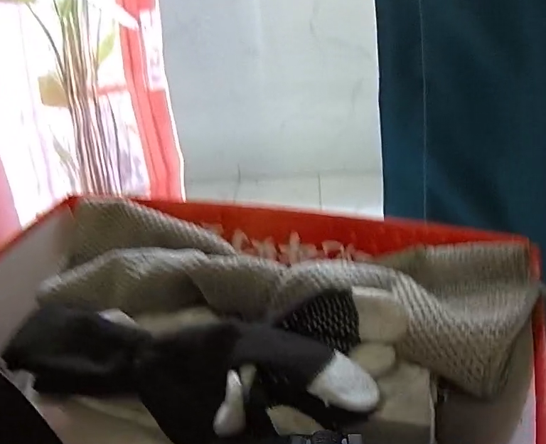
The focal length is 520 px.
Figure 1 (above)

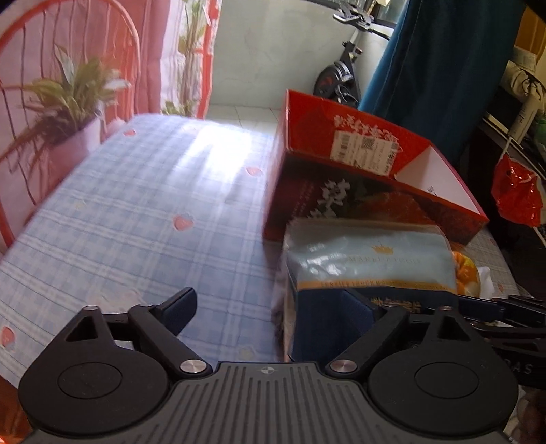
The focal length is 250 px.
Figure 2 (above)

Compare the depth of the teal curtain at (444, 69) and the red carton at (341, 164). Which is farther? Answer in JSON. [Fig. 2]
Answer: {"value": "teal curtain"}
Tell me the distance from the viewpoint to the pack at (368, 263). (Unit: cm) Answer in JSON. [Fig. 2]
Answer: {"value_cm": 18.7}
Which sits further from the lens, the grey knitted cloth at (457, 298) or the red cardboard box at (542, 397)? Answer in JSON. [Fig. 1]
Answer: {"value": "grey knitted cloth"}
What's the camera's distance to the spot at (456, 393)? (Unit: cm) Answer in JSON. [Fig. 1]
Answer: {"value_cm": 21.2}
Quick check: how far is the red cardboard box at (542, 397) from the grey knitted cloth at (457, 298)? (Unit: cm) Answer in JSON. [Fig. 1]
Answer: {"value_cm": 7.0}
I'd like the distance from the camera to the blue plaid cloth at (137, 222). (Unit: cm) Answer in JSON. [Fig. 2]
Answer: {"value_cm": 29.5}
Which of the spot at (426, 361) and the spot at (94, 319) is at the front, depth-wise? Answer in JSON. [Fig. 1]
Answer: {"value": "spot at (426, 361)"}
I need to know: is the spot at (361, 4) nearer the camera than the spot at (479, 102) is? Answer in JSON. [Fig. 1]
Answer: {"value": false}
